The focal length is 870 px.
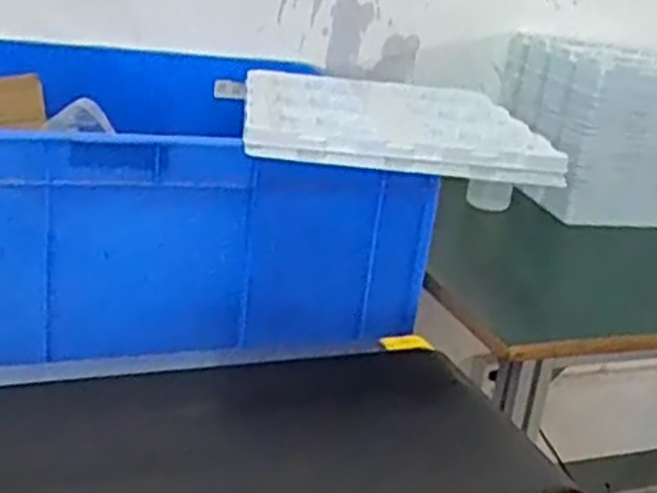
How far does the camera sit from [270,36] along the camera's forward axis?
4.062ft

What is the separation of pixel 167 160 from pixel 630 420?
4.369ft

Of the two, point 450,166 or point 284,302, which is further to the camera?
point 284,302

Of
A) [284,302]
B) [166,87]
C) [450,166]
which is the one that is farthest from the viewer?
[166,87]

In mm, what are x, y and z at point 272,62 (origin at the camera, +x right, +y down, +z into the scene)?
(-79, -258, 1214)

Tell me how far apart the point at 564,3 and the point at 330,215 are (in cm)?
75.3

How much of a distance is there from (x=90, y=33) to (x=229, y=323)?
57.5cm

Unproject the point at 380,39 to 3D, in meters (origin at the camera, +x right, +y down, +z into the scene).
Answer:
(0.078, -0.310, 1.291)

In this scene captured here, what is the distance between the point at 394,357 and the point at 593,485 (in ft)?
4.193

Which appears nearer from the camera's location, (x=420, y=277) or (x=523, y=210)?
(x=420, y=277)

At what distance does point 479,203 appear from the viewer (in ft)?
4.012

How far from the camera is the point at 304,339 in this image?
86.6cm

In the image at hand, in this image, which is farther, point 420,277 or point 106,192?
point 420,277

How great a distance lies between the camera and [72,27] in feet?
3.950

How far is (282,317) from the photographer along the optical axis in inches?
33.57

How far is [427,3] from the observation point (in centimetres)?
139.4

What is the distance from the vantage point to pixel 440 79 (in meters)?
1.318

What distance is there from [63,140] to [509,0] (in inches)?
33.91

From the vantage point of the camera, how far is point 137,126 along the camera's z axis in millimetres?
1131

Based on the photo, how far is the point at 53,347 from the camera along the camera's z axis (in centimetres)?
78.8

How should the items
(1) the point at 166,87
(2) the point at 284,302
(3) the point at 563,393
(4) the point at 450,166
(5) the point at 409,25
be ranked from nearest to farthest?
(4) the point at 450,166, (2) the point at 284,302, (1) the point at 166,87, (5) the point at 409,25, (3) the point at 563,393

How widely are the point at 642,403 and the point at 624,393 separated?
0.144ft

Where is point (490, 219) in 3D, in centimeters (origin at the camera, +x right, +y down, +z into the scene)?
(22.6, -3.8, 120.2)
